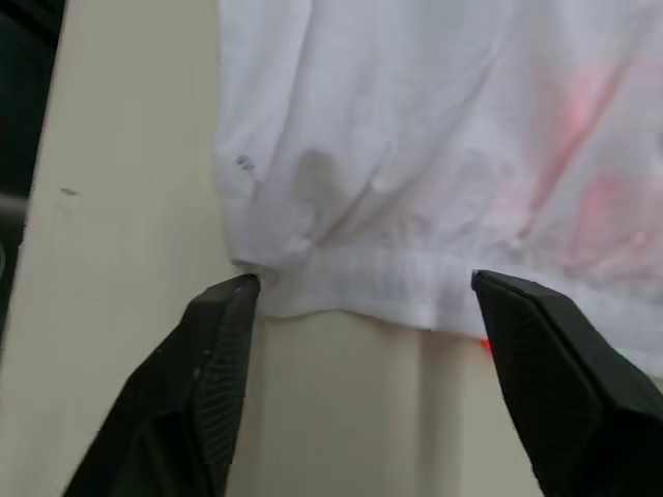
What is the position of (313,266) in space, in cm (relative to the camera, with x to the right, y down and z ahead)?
(-0.4, 0.5, 11.0)

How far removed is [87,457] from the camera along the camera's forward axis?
0.055 metres

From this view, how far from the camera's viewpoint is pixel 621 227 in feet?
0.390

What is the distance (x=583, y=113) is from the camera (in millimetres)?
119

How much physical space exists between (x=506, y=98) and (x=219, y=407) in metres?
0.113

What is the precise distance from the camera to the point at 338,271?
0.112m

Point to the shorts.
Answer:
(415, 154)

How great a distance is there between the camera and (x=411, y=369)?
122 millimetres

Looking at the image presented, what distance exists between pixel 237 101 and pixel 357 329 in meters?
0.074

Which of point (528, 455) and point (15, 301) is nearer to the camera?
point (528, 455)

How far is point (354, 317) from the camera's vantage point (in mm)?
120

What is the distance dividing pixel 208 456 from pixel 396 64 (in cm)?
10.3

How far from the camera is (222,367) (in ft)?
0.231

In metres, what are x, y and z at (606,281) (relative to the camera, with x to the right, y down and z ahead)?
(0.084, 0.010, 0.122)

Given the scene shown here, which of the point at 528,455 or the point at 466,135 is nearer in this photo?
the point at 528,455

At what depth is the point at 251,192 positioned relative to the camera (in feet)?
0.346

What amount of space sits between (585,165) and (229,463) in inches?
4.82
